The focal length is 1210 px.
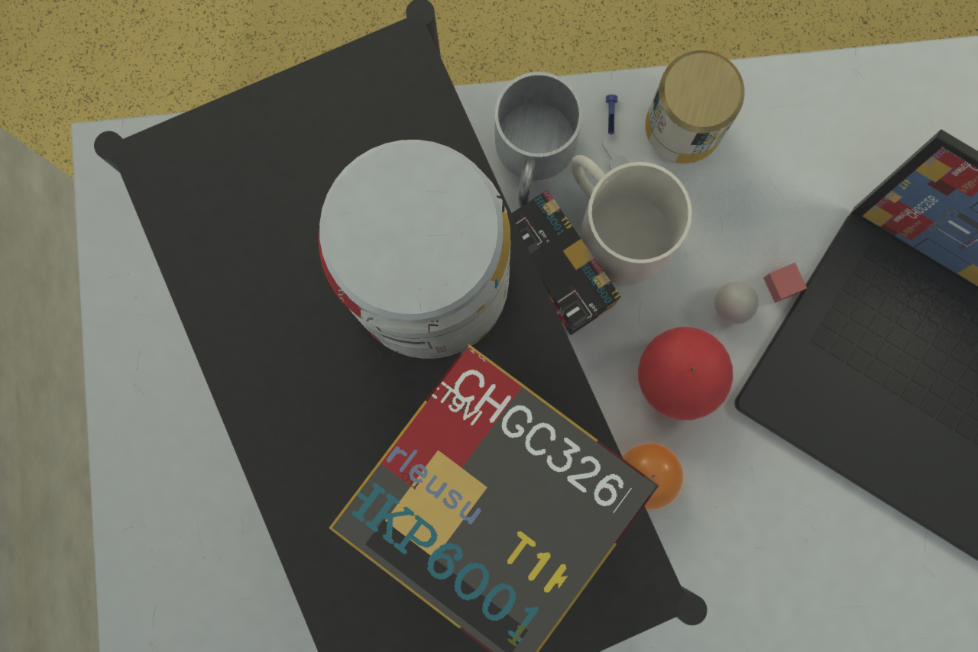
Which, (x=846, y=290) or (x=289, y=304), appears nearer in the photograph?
(x=289, y=304)

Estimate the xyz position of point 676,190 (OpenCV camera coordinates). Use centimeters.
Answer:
(16.2, -11.7, 104.5)

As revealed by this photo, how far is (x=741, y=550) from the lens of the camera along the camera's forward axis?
1.10 metres

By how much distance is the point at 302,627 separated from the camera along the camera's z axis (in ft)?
3.60

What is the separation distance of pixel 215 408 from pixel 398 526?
789 mm

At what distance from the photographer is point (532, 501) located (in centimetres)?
36.7

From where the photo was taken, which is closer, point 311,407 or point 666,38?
point 311,407

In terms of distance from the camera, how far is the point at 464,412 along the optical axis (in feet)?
1.22

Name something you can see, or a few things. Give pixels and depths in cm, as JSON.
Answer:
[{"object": "box", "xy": [565, 263], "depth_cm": 107.5}, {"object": "mug", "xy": [536, 127], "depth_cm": 114.9}]

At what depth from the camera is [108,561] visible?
110.6 centimetres

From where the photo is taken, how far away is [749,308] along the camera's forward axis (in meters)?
1.09

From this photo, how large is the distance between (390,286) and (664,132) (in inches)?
26.73

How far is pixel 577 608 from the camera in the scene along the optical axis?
0.56 meters

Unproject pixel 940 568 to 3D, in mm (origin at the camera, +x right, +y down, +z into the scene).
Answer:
(411, 220, 1098)

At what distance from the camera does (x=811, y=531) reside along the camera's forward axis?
110.4 centimetres

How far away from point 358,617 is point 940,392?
726 mm

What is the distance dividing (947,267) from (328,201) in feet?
2.67

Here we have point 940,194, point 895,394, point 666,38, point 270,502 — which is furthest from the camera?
point 666,38
